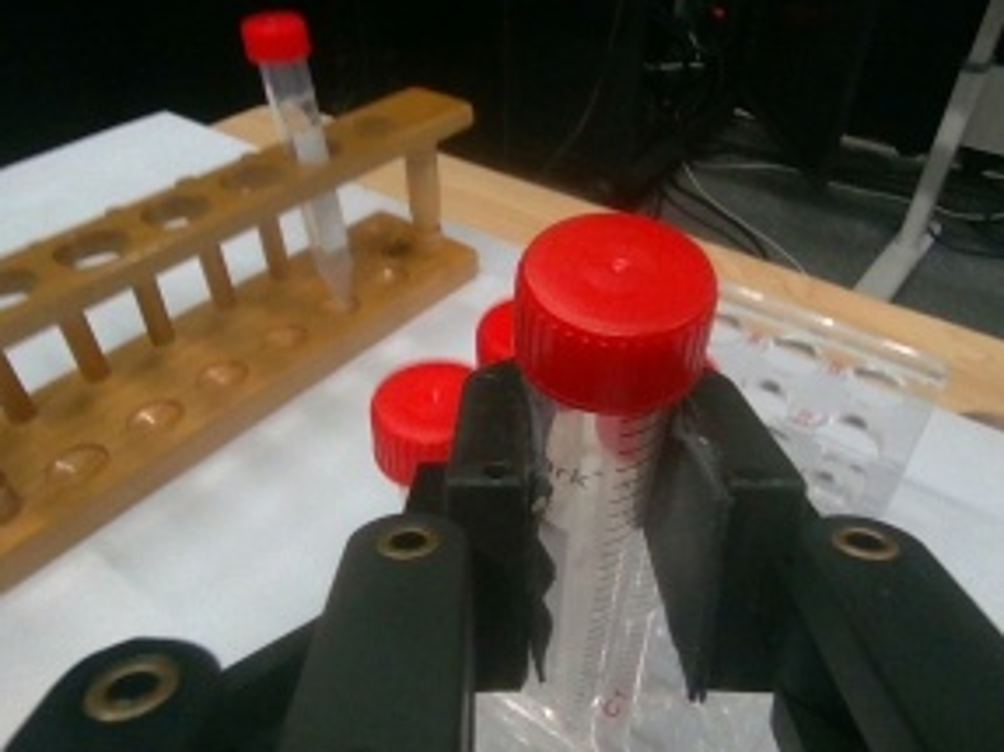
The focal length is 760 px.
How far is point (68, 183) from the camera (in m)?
0.454
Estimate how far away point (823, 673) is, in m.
0.065
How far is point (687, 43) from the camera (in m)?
1.757
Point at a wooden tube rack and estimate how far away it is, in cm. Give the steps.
Position in the image: (19, 477)
Opposite edges: (120, 206), (219, 445)
Size in the image = sqrt((219 - 120)**2 + (445 - 206)**2) = 259 px
Physical size ~ 9.0 cm
Distance from the camera = focal length * physical size / size in the image = 760 * 9.0 / 259 = 26.4 cm
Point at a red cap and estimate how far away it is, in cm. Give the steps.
Position in the image: (617, 288)
Opposite edges: (596, 412), (628, 218)
Size in the image = sqrt((628 - 596)**2 + (412 - 218)**2) = 197 px
Physical size ~ 1.9 cm
Distance from the camera = focal length * physical size / size in the image = 760 * 1.9 / 197 = 7.3 cm
